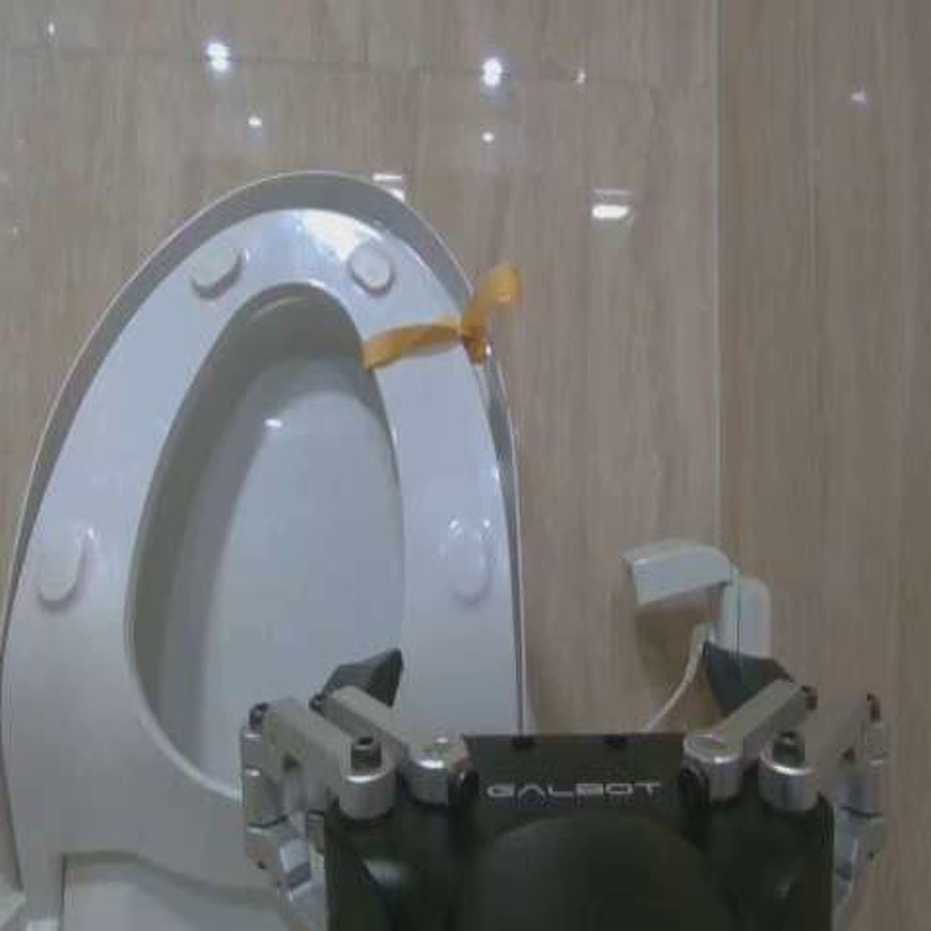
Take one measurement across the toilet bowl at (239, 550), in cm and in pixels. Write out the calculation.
Physical size ~ 37.0 cm
Endpoints: (16, 553), (517, 548)
Apparent size = sqrt((517 - 16)**2 + (553 - 548)**2) = 501 px
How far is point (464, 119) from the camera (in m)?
0.847
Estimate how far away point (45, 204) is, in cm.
79.8
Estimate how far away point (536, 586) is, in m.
0.792
